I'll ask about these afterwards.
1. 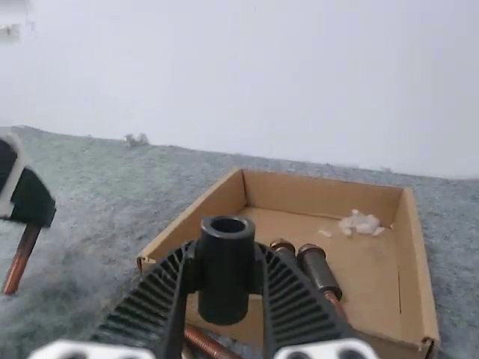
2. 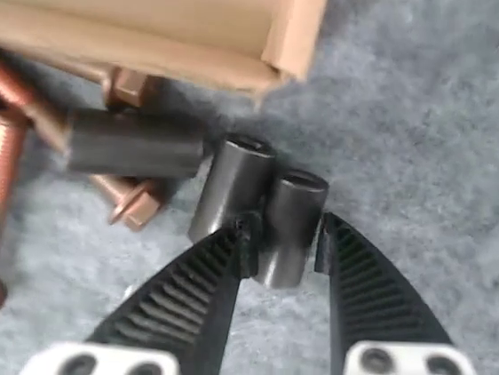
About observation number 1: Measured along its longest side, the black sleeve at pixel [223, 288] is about 3.7 cm.
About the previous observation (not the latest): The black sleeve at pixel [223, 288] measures 1.8 cm across.
